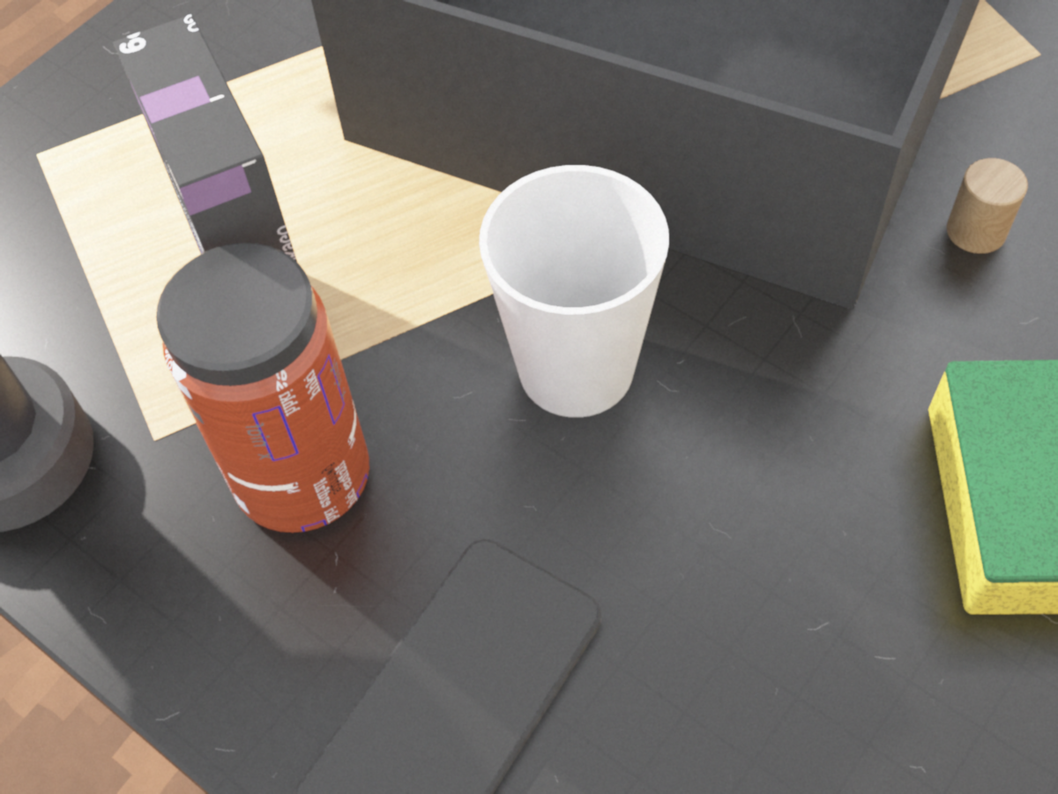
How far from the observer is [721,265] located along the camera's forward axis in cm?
68.0

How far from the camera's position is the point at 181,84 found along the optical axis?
1.733ft

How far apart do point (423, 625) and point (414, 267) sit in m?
0.206

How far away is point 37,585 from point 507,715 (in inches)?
9.05

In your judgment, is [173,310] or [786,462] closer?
[173,310]

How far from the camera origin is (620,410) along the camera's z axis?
63.7 cm

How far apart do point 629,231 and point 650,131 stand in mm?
58

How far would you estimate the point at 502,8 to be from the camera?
78.6cm

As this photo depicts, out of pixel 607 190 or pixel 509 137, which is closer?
pixel 607 190

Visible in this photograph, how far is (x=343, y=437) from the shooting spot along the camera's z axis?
0.568 meters

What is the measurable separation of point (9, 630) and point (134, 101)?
36.83 inches

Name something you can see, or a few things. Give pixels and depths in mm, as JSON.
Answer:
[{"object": "jar", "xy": [264, 384], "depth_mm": 504}, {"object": "cylinder", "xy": [987, 205], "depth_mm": 647}]

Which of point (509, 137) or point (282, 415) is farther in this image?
point (509, 137)

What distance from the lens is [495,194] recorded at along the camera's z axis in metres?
0.713

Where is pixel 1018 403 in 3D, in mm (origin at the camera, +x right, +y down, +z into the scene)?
(221, 3, 583)

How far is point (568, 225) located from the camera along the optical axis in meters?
0.609

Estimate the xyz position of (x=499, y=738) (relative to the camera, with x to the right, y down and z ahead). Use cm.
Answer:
(-1.2, 14.4, 54.5)

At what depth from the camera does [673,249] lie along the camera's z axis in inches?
27.04
